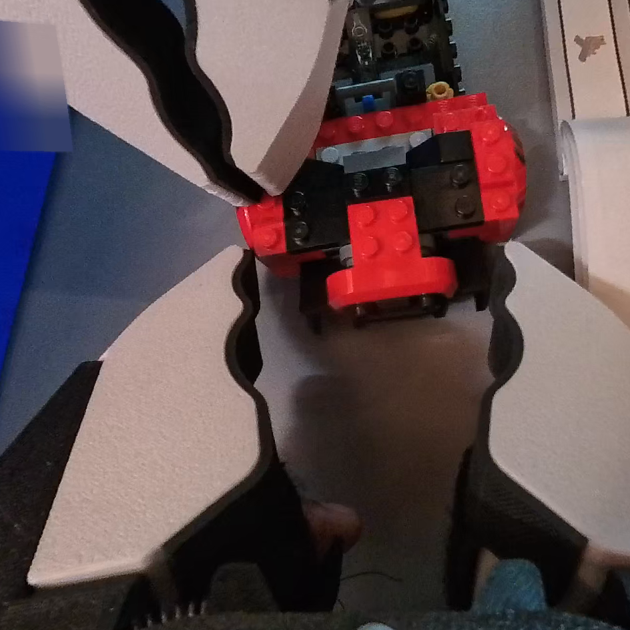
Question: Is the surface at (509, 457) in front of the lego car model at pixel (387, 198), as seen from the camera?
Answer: yep

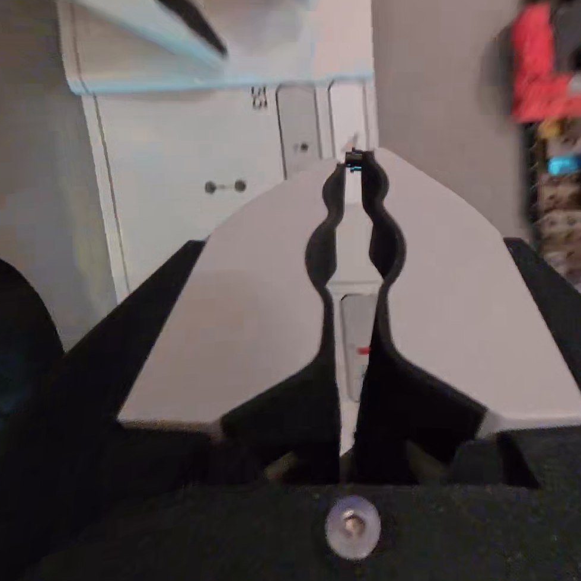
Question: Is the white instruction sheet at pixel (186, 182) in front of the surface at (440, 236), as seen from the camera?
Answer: nope

